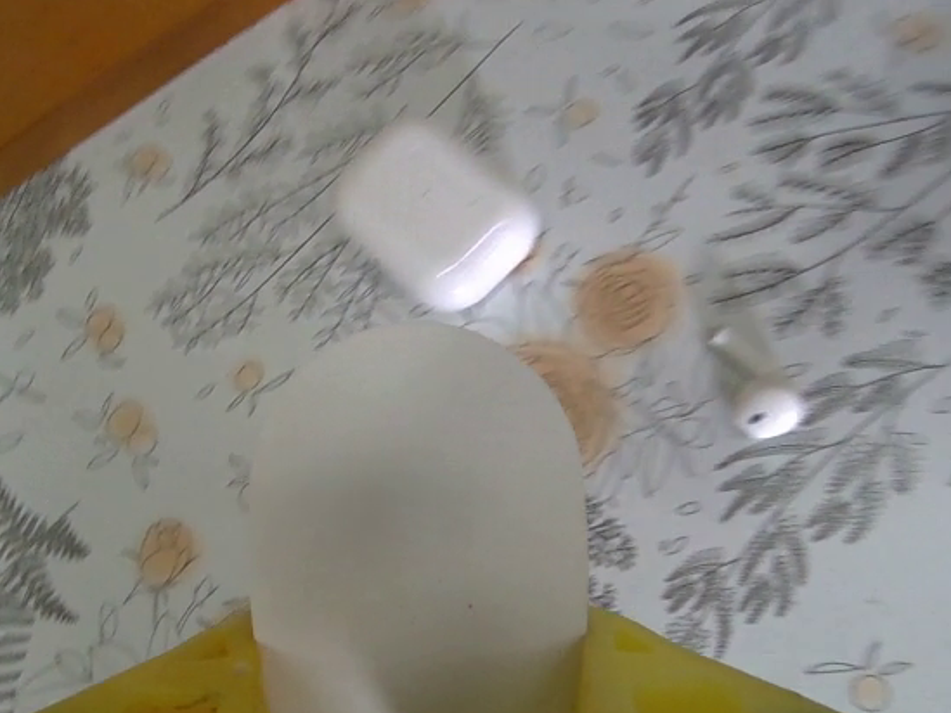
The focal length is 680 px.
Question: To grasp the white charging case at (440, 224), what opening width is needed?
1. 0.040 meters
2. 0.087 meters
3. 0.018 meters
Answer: 1

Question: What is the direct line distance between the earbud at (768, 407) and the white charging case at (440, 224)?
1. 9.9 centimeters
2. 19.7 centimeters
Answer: 1

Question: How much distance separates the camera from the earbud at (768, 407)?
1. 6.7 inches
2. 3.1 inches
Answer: 1

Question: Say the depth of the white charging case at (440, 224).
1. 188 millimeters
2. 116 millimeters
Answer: 1

